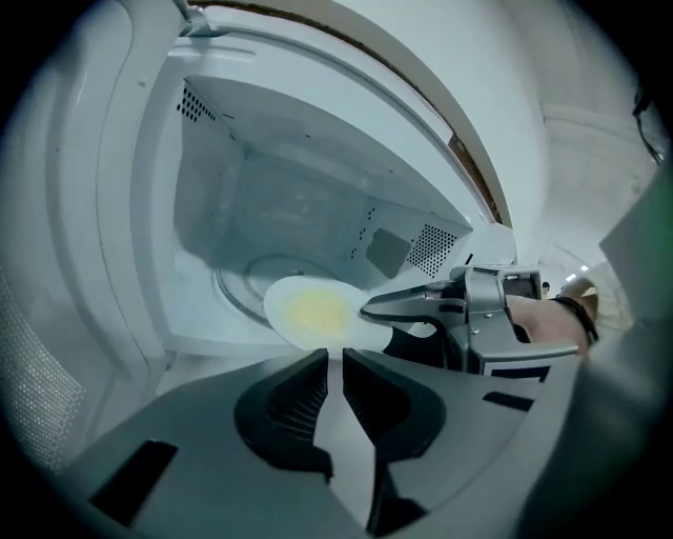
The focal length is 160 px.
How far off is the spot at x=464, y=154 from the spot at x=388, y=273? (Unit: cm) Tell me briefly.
~80.7 cm
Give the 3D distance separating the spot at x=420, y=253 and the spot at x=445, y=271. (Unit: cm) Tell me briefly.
Roughly 4.9 cm.
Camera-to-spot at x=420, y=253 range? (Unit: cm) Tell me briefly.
I'd say 22.3 cm.
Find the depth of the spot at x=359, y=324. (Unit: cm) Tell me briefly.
I'd say 15.9 cm.
